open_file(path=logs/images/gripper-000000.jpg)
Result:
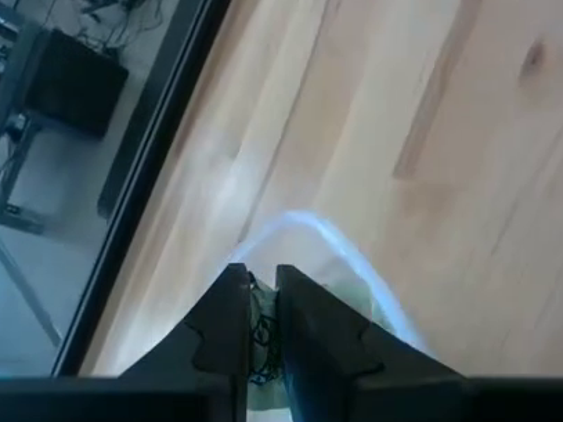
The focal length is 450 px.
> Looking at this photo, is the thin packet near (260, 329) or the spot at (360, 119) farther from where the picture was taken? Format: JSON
{"answer": "spot at (360, 119)"}
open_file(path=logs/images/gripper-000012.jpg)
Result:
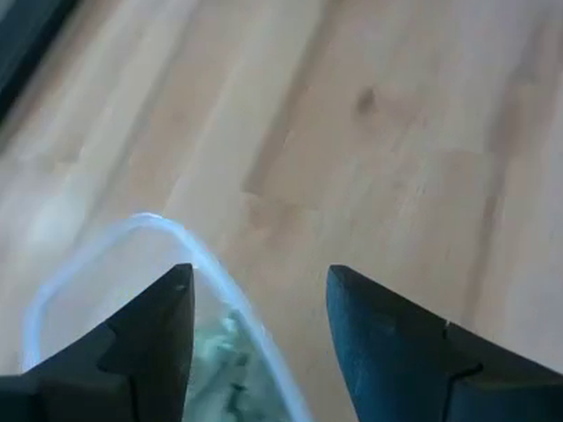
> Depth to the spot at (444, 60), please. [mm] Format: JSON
{"answer_mm": 241}
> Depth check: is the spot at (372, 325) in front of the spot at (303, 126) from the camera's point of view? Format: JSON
{"answer": true}
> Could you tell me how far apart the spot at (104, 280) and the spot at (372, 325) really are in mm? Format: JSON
{"answer_mm": 199}
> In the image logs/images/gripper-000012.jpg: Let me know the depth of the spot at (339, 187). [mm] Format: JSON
{"answer_mm": 227}
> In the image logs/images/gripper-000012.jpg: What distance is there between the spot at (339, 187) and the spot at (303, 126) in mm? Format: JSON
{"answer_mm": 43}
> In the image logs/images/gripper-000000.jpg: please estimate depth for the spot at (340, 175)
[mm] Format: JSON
{"answer_mm": 266}
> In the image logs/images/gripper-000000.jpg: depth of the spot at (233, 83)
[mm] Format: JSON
{"answer_mm": 362}
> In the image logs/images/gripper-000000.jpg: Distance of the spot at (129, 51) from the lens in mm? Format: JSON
{"answer_mm": 2444}
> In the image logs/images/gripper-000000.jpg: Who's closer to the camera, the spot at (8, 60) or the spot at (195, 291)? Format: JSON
{"answer": "spot at (195, 291)"}
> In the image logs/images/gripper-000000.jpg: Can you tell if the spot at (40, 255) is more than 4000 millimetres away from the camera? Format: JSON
{"answer": false}
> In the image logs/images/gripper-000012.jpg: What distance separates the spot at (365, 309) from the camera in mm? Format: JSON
{"answer_mm": 85}
